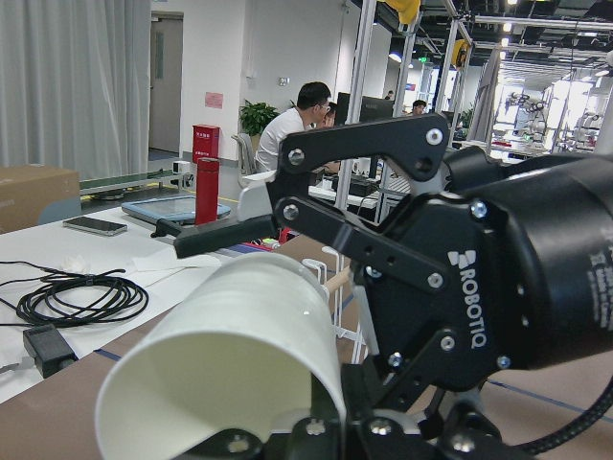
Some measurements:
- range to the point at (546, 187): 159 mm
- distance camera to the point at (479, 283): 165 mm
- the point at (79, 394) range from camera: 514 mm
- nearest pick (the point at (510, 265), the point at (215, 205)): the point at (510, 265)
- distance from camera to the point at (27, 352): 695 mm
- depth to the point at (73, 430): 462 mm
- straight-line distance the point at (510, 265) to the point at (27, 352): 765 mm
